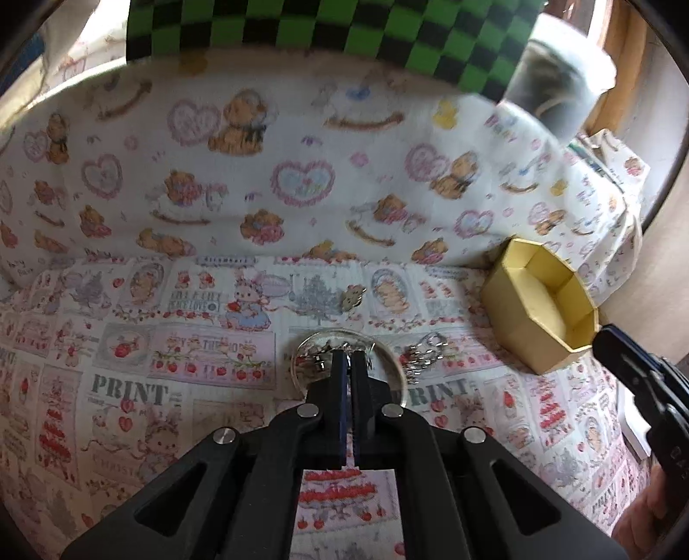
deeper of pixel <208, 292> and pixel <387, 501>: Pixel <208, 292>
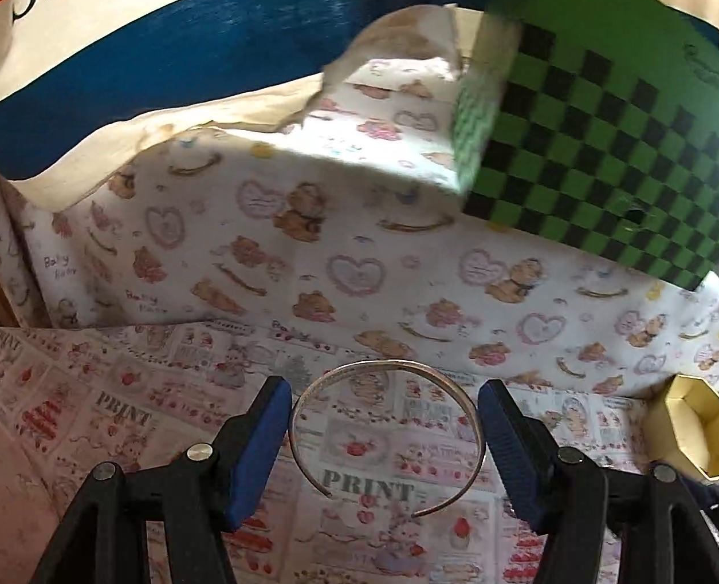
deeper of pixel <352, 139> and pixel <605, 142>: Pixel <352, 139>
